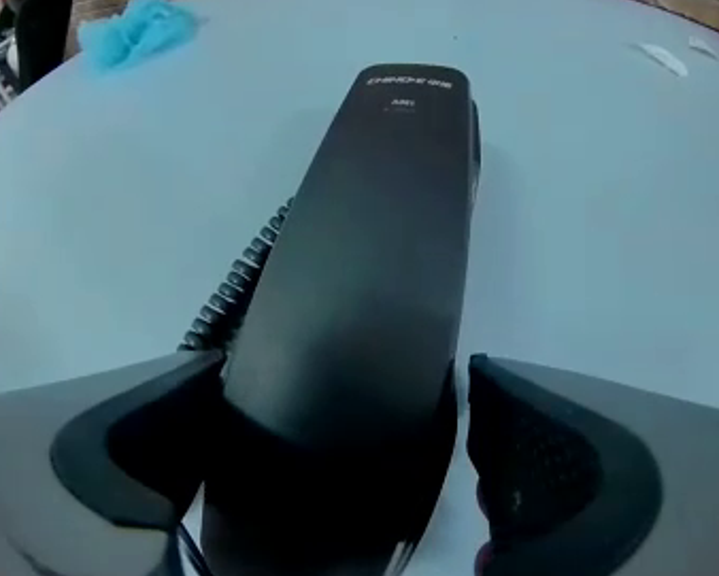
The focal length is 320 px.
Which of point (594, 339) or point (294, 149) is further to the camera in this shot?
point (294, 149)

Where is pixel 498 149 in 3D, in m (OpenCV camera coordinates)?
(0.082, -0.076, 0.165)

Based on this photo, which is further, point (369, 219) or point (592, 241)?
point (592, 241)

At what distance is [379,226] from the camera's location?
10.6 cm

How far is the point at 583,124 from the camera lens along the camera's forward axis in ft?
0.564

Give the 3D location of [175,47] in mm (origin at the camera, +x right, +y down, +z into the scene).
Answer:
(-226, -276, 277)

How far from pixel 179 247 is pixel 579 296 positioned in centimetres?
19.0

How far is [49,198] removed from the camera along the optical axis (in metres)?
0.177

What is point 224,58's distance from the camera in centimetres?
24.6

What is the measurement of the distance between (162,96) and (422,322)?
0.290m

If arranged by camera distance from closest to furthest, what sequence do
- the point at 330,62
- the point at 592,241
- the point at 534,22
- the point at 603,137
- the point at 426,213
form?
the point at 426,213 < the point at 592,241 < the point at 603,137 < the point at 330,62 < the point at 534,22

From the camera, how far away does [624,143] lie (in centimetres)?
16.2

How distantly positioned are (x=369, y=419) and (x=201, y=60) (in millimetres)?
349

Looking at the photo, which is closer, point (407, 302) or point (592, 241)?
point (407, 302)

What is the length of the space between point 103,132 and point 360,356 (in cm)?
28.7

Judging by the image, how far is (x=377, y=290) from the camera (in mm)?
103

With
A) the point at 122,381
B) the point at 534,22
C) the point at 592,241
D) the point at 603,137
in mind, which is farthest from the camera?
the point at 534,22

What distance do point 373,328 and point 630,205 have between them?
158 millimetres

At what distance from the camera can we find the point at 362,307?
10.2 centimetres

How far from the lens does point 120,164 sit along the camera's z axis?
0.185 m

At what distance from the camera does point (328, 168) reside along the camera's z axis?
11.0 centimetres

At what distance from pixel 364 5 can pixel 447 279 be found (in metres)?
0.380

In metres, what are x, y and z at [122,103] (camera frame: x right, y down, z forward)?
(-0.231, -0.163, 0.227)
